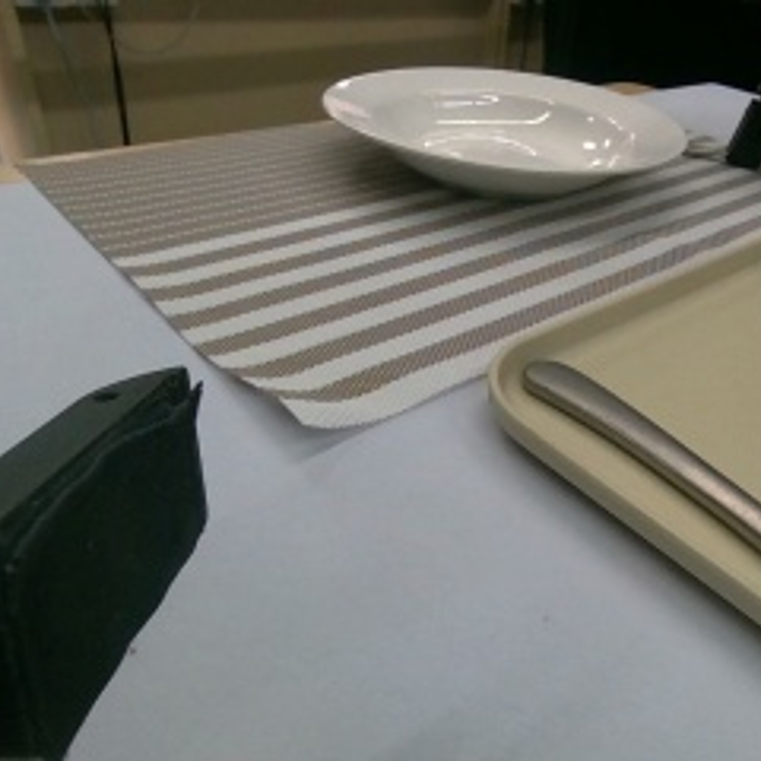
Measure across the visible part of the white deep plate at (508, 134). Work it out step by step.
True size ~ 18.7 cm
Edges: (341, 121), (683, 147)
Size in the image = sqrt((683 - 341)**2 + (147 - 121)**2) = 343 px
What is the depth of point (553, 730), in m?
0.14
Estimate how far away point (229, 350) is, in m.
0.24
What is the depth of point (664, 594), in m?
0.17
